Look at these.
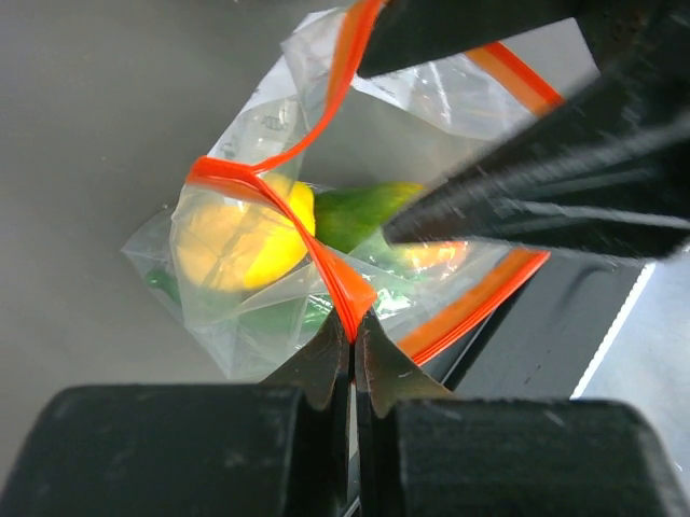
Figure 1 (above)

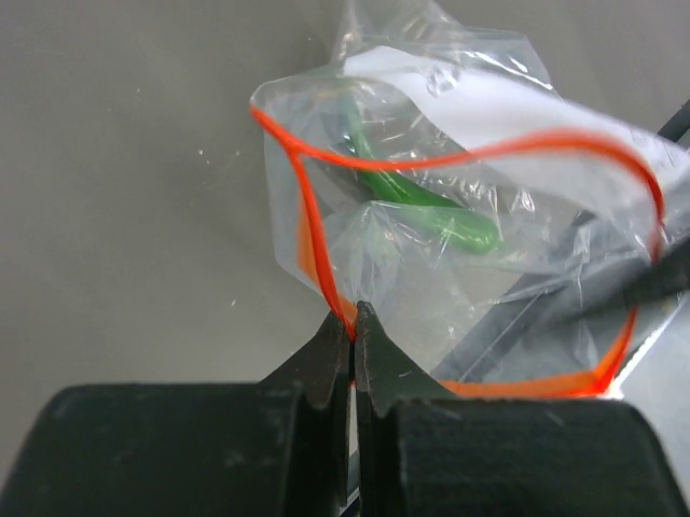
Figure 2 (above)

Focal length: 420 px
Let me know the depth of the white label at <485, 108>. ~11.3 inches
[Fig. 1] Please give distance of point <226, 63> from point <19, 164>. ~5.6 inches
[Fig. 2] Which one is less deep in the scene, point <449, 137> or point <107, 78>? Point <107, 78>
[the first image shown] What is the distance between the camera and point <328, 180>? ~12.6 inches
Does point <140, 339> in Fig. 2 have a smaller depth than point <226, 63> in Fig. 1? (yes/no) Yes
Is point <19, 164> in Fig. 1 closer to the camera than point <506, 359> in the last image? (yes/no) Yes
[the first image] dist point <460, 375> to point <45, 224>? ~12.8 inches
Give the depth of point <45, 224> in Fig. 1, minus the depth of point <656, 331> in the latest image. -7.0 inches
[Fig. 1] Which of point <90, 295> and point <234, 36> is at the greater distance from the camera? Point <234, 36>
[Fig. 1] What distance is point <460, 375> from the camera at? ~14.5 inches
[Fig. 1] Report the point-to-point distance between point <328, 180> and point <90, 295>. ~6.9 inches
